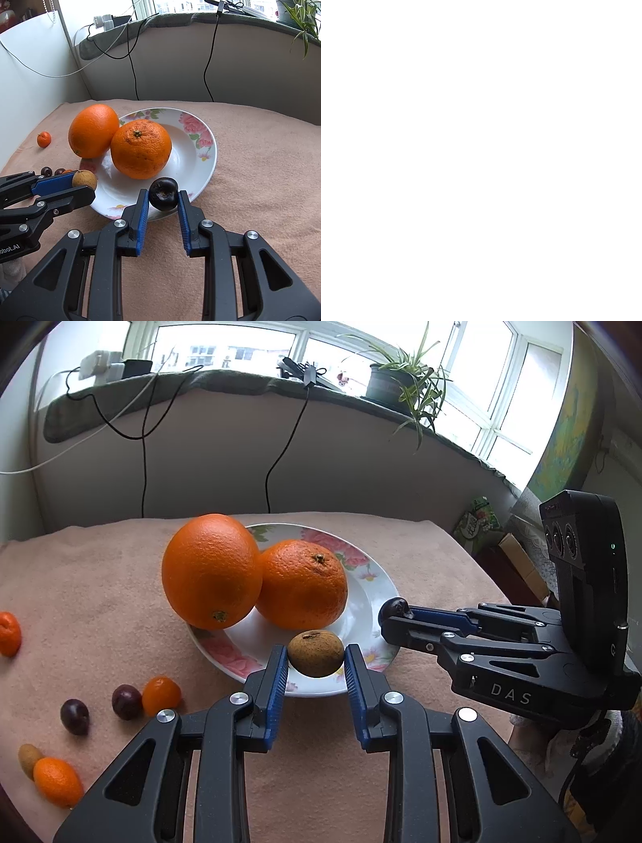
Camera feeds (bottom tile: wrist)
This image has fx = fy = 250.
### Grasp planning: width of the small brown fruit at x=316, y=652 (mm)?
27 mm

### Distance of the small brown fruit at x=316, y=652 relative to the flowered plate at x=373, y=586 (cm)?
13 cm

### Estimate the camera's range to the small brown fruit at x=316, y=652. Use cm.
11 cm

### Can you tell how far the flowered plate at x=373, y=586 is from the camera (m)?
0.23 m

